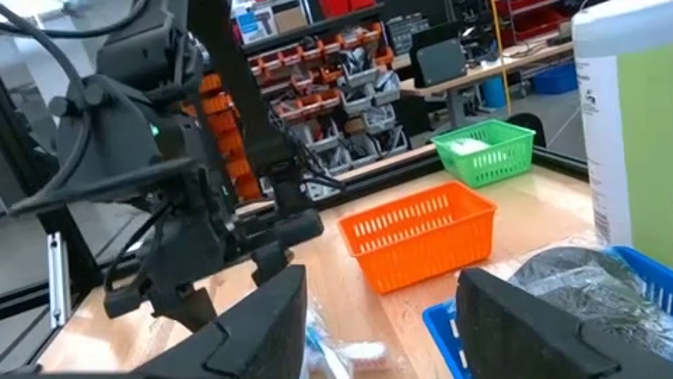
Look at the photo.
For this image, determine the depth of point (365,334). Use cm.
40.3 cm
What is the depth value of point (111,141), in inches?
10.6 in
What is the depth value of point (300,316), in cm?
9.1 cm
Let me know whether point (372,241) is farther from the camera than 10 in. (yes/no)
yes
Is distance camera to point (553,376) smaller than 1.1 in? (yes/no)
no
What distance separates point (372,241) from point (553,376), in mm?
473 mm
